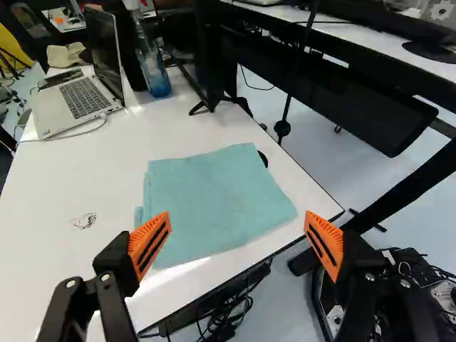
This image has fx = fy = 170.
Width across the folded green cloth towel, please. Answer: 25.0 centimeters
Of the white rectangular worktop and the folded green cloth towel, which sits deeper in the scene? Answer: the white rectangular worktop
